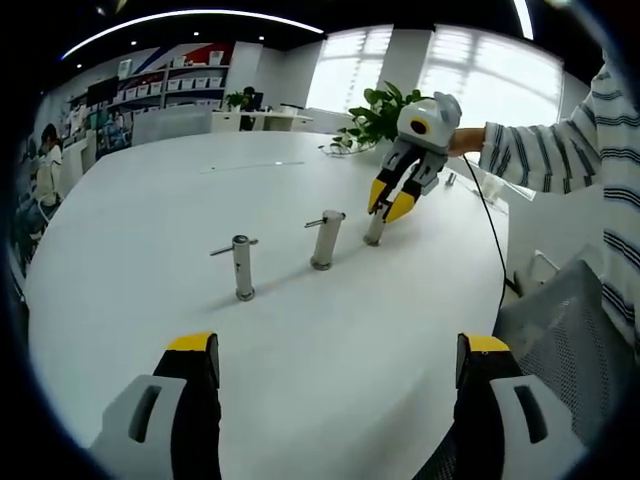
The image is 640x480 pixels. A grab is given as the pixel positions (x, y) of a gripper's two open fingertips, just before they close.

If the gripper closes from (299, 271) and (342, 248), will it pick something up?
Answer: No

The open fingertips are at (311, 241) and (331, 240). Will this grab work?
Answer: No

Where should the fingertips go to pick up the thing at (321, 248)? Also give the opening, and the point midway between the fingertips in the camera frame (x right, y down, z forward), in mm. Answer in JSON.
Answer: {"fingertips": [[291, 242], [347, 238]], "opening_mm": 64, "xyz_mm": [-14, -5, 220]}

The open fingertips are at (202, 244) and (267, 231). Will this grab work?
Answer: No

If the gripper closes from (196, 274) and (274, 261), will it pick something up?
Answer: Yes

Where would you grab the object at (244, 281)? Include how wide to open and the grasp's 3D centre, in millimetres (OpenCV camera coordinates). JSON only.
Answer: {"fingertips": [[197, 279], [274, 261]], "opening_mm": 69, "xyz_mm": [-81, 21, 161]}

